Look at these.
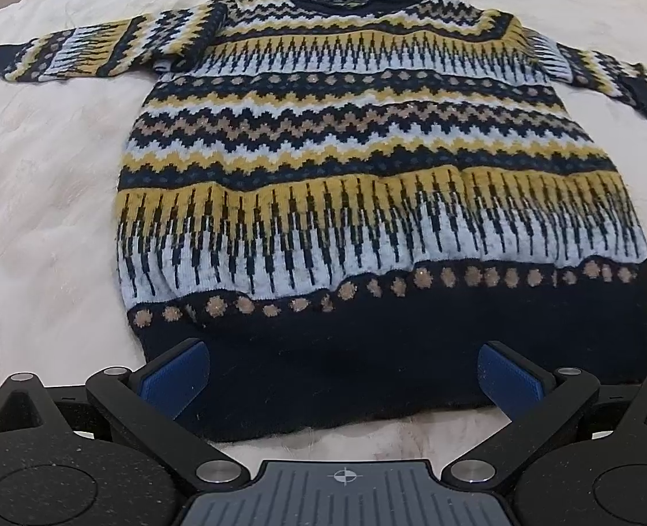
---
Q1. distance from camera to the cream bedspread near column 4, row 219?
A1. around 25.9 centimetres

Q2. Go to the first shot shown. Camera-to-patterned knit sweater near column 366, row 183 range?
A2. around 27.7 centimetres

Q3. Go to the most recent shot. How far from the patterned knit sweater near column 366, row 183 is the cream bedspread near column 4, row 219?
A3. around 27.3 centimetres

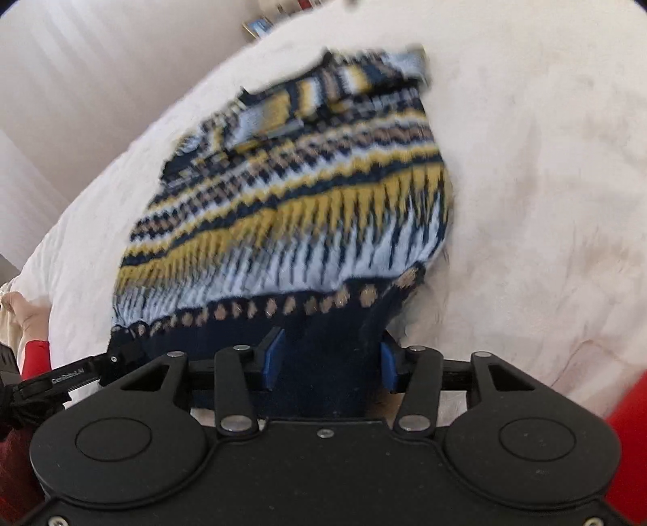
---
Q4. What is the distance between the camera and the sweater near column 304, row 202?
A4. around 22.1 centimetres

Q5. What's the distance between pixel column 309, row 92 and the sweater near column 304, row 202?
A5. around 22.5 centimetres

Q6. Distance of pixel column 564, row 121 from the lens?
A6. around 16.5 centimetres

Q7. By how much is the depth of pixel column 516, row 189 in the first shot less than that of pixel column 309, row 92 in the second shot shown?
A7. 7.8 centimetres

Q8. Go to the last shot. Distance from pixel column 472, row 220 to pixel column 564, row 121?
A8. around 14.3 centimetres

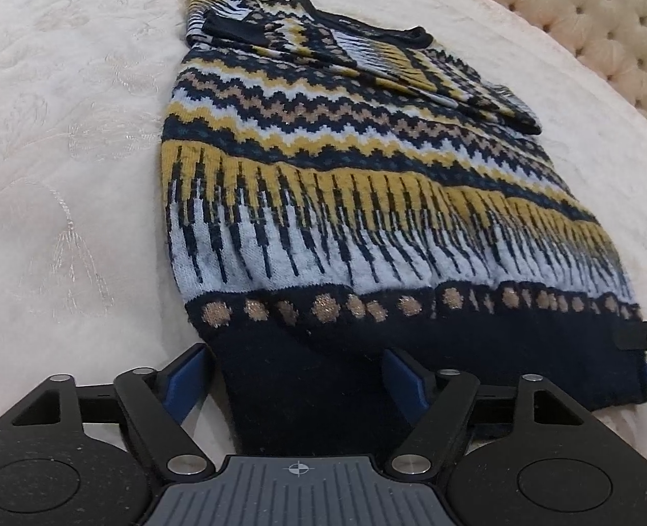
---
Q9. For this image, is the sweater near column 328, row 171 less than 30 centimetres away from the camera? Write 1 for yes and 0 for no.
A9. 1

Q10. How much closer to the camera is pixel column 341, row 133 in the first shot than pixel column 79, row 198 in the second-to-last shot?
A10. 32.1 centimetres

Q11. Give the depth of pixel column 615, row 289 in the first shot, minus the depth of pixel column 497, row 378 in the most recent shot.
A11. 7.1 centimetres

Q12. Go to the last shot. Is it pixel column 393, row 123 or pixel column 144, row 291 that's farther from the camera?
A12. pixel column 393, row 123

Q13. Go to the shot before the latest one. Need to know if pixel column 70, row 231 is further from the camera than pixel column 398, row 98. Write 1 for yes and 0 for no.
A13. 1

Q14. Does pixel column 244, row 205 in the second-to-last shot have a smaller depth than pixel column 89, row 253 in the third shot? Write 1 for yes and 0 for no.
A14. 0

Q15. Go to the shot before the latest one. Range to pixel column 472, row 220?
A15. around 15.8 centimetres

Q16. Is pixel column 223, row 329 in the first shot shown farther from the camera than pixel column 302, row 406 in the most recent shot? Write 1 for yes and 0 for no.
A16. 1

